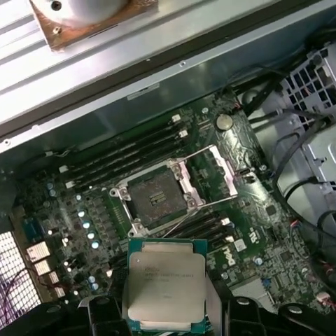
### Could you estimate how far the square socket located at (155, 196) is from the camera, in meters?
Close to 0.339 m.

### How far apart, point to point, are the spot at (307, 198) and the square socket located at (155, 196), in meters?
Estimated: 0.196 m.

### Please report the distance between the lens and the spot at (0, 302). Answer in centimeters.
Somewhere near 22.7 cm.

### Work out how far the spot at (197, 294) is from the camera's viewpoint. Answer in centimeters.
Close to 15.2 cm.

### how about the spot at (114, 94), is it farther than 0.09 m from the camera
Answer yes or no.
yes

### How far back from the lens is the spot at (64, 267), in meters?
Roughly 0.329 m from the viewpoint.

